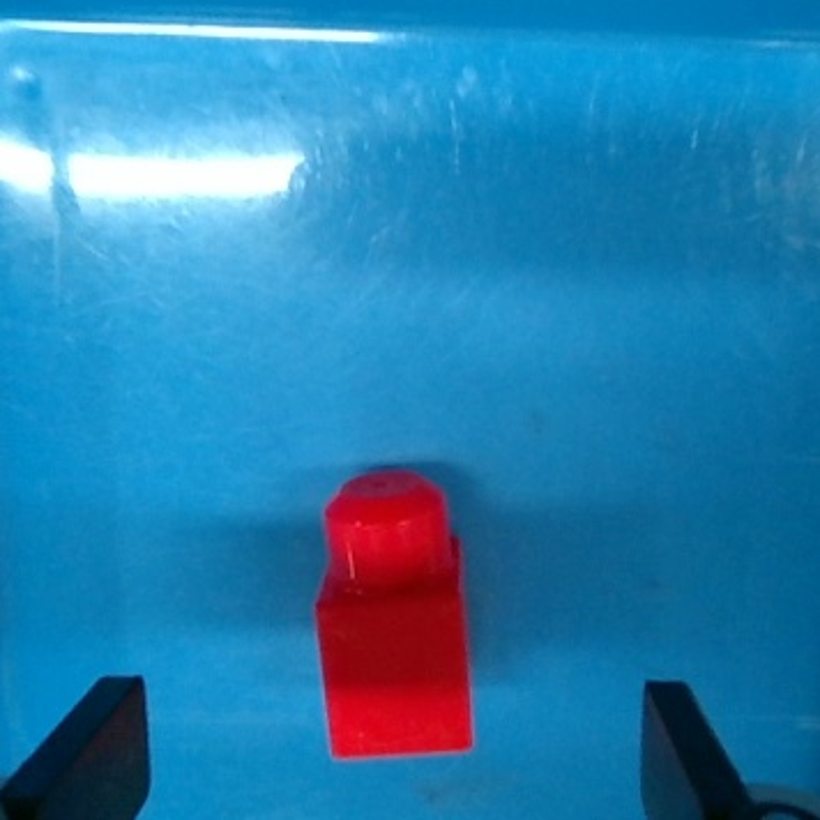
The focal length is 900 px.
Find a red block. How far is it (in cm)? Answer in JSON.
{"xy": [388, 611], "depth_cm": 18.2}
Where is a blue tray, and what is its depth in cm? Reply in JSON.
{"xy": [689, 213], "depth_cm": 19.5}
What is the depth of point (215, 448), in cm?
20.8
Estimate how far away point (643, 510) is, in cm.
21.2
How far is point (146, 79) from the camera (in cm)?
18.8
